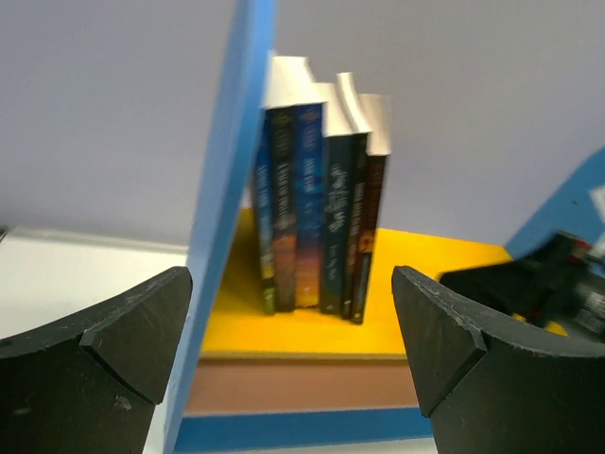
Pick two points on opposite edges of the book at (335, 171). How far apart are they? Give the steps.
True size ≈ 22.7 cm
Opposite edges: (334, 84), (337, 313)
Size in the image = √((337 - 334)² + (313 - 84)²) = 229 px
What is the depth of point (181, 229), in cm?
70.8
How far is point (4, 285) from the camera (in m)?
0.56
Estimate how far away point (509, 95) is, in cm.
60.7
